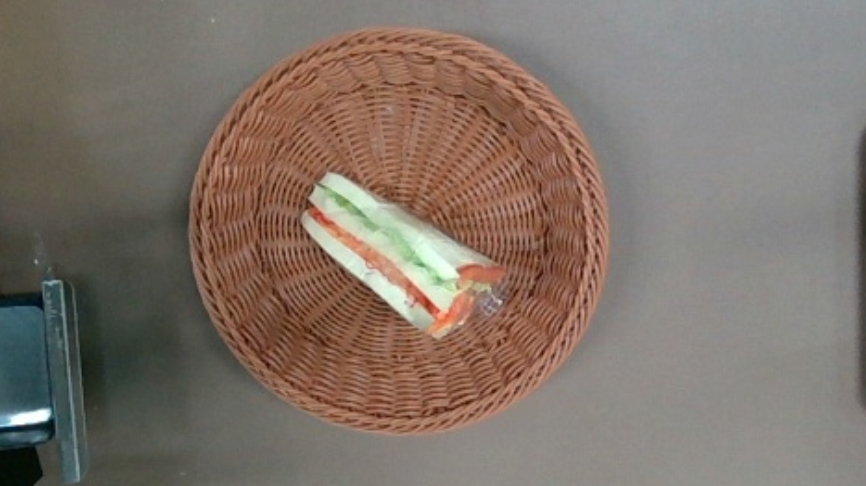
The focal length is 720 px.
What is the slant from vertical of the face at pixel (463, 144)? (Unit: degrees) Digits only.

86

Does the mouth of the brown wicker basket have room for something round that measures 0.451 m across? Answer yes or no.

No

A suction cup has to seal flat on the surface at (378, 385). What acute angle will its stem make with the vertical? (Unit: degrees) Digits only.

52

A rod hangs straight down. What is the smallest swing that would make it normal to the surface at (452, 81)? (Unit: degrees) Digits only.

60

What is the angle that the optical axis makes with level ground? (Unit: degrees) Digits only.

75

